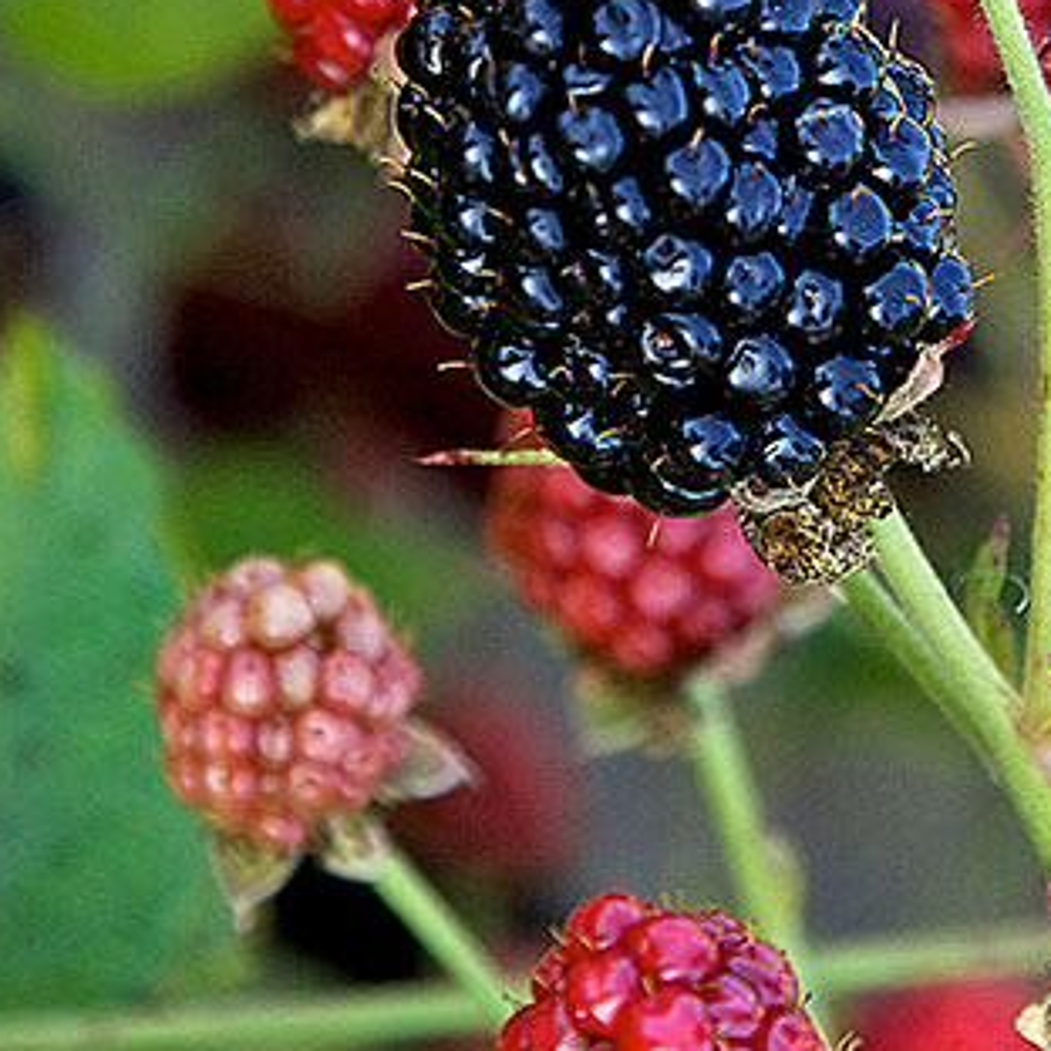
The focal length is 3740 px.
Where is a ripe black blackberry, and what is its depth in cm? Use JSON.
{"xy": [675, 176], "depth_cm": 13.1}
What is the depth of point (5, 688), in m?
0.184
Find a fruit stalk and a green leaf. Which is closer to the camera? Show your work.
Fruit stalk: at (1045, 200), depth ~ 13.5 cm
Green leaf: at (38, 709), depth ~ 18.5 cm
Comparison: 13.5 < 18.5
Answer: fruit stalk
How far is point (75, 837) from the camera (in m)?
0.186
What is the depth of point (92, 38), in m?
0.245
